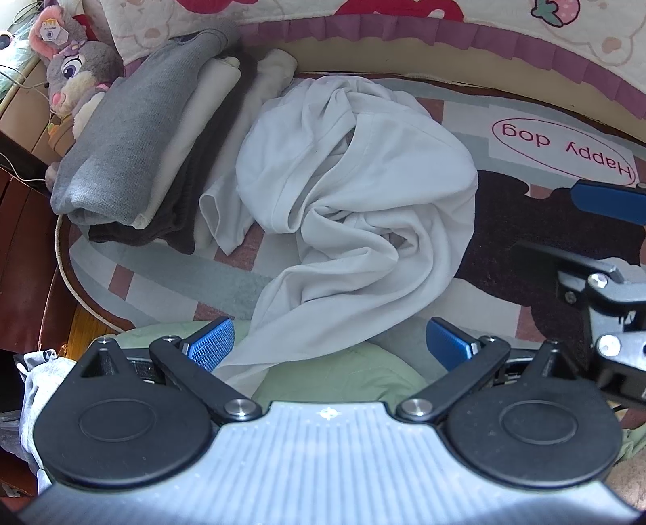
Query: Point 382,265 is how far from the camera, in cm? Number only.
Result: 28.6
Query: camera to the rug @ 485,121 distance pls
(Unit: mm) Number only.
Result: 376
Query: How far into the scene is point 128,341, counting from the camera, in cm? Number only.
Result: 38.5
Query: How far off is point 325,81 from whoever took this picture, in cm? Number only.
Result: 36.1
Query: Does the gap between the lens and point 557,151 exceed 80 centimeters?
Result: no
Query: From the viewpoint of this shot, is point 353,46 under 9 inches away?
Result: no
